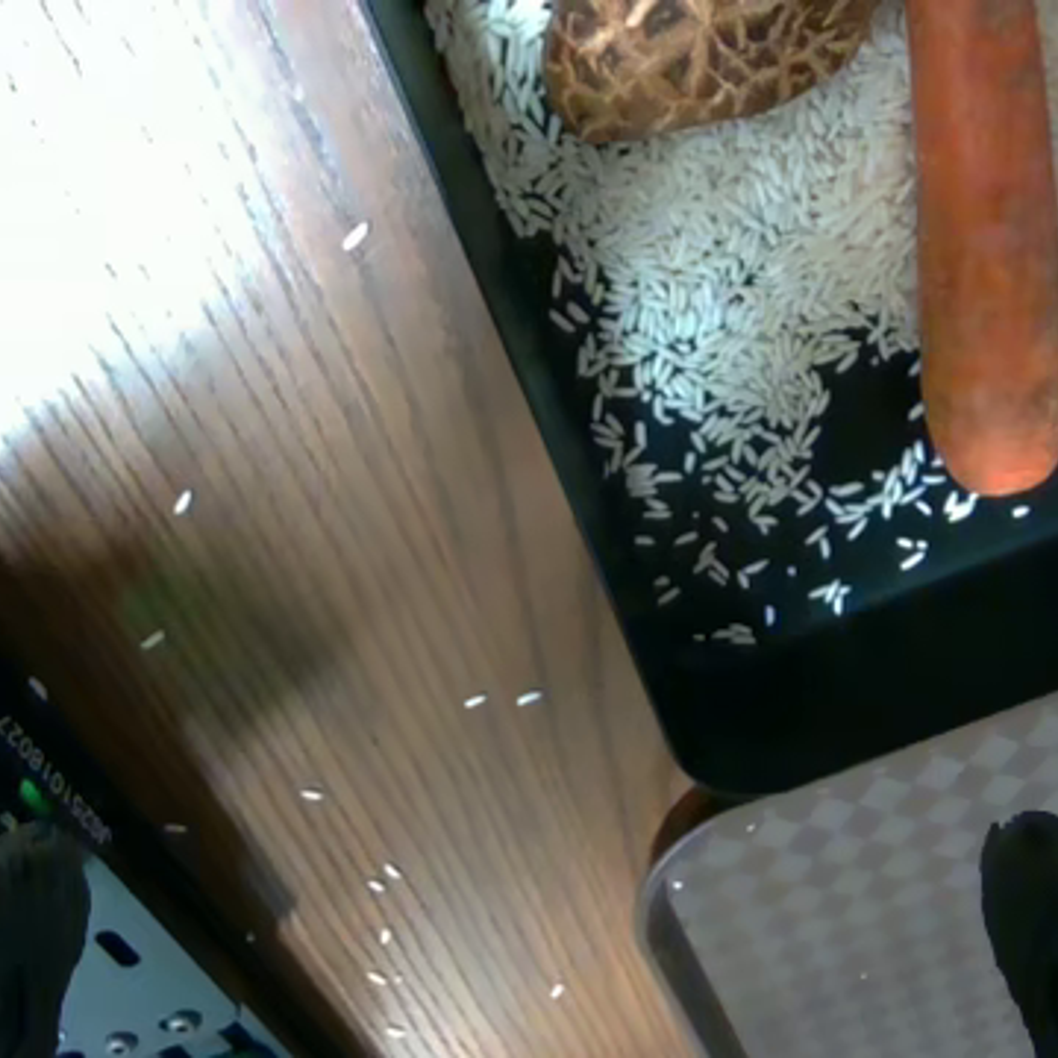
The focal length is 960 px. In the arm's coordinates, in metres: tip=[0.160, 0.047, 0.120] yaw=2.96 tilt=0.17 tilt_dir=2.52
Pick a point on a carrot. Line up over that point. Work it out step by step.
Carrot: at (994, 392)
Spot straight below the gripper: (440, 380)
Offset right in the picture ~ 0.110 m
Offset up in the picture ~ 0.006 m
Picture right, in the arm's axes = (cos(yaw), sin(yaw)) = (cos(2.96), sin(2.96)) = (-0.984, 0.181)
Picture up, in the arm's axes = (-sin(yaw), cos(yaw)) = (-0.181, -0.984)
Move = offset right * picture right + offset up * picture up = 0.110 * (-0.984, 0.181) + 0.006 * (-0.181, -0.984) = (-0.109, 0.014) m
Goal = tip + move = (0.160, 0.047) + (-0.109, 0.014) = (0.051, 0.061) m
Length of the move = sqrt((-0.109)**2 + 0.014**2) = 0.110 m
Lined up to begin with (within 0.02 m)? 0.110 >= 0.02, so no
